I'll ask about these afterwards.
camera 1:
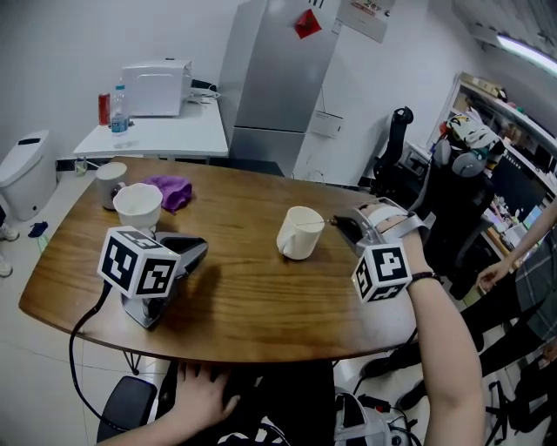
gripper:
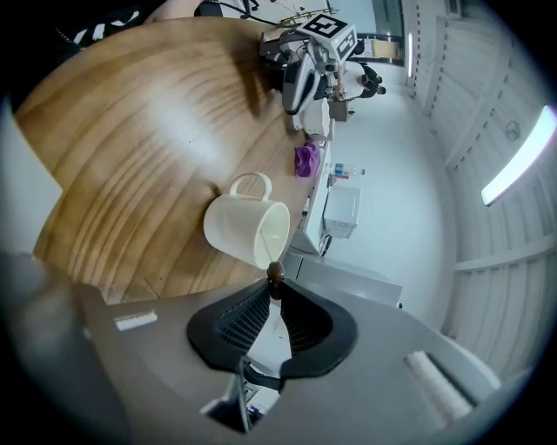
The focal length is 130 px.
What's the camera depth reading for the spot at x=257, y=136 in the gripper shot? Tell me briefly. Approximately 22.0 centimeters.
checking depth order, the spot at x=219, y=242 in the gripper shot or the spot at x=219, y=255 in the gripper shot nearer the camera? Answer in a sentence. It's the spot at x=219, y=242 in the gripper shot.
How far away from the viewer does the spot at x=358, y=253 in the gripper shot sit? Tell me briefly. Around 134.7 centimeters.
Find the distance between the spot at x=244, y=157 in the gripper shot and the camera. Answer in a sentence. The depth is 20.6 centimeters.
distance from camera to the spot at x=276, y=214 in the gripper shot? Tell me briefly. Around 17.5 centimeters.
